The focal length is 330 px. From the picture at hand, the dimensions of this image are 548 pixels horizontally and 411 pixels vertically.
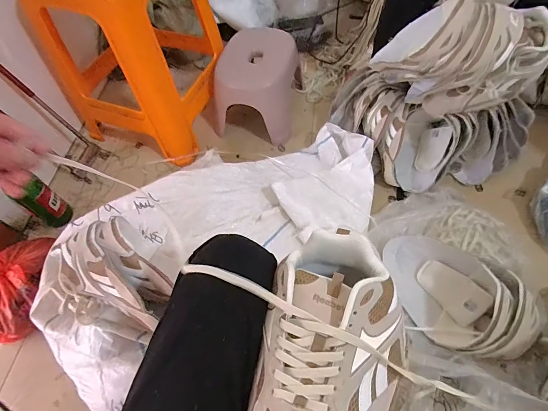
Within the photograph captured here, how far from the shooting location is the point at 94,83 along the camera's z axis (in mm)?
992

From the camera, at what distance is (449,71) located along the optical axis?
64.1 cm

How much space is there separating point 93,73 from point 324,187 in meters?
0.768

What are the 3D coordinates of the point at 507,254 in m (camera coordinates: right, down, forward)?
(0.491, 0.103, 0.688)

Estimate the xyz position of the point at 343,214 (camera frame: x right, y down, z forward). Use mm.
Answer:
(160, 21, 755)

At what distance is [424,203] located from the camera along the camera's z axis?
806 millimetres

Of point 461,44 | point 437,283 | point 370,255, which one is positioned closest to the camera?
point 370,255

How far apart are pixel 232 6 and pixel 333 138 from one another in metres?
0.637

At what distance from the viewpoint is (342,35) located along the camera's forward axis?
3.821ft

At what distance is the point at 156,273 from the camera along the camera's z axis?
563mm

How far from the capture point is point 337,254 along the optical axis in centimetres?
37.5

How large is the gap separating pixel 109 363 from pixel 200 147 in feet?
1.936

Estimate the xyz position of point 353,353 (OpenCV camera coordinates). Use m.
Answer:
(0.072, 0.135, 0.298)

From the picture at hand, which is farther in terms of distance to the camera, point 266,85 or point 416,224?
point 266,85

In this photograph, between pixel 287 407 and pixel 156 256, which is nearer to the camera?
pixel 287 407

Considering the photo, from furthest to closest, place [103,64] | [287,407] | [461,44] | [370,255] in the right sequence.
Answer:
1. [103,64]
2. [461,44]
3. [370,255]
4. [287,407]

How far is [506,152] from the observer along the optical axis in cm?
80.7

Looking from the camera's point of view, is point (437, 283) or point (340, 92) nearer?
point (437, 283)

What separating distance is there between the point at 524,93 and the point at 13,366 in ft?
4.769

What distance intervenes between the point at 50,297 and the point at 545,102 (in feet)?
4.344

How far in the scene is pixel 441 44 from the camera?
2.054 feet

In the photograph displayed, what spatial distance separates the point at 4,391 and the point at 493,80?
1.156m

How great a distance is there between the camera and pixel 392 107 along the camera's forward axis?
0.817 meters
